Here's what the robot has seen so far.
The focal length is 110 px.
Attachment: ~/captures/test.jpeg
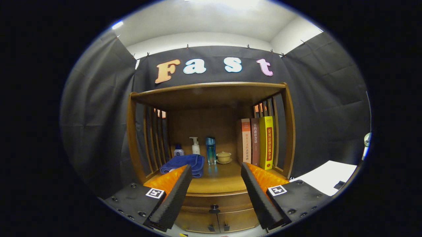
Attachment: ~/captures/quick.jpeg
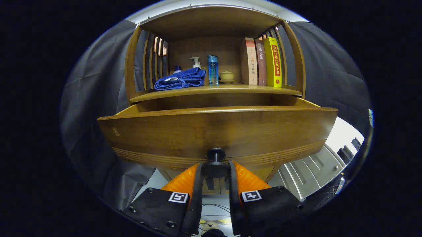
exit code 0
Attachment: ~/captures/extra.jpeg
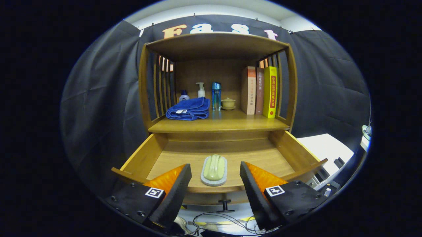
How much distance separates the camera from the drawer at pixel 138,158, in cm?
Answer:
24.8 cm
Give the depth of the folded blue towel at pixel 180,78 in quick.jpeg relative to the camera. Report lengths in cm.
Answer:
32.5 cm
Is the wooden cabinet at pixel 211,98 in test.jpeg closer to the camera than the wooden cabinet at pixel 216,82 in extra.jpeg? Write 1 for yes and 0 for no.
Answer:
1
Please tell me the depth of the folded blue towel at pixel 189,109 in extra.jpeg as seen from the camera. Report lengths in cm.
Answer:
45.3 cm
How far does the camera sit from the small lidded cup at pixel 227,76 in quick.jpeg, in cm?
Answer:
48.4 cm
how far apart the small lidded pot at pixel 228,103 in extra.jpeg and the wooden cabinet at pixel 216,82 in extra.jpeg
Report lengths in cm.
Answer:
15.4 cm
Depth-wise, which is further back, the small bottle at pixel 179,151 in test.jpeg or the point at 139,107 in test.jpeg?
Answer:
the point at 139,107 in test.jpeg
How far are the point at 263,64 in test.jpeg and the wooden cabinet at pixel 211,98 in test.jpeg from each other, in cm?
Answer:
95.6 cm
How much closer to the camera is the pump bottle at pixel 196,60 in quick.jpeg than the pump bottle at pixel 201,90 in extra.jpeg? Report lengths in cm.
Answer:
12.5 cm
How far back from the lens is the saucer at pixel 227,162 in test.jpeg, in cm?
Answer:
56.5 cm
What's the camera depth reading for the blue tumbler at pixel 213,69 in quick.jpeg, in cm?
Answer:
49.3 cm
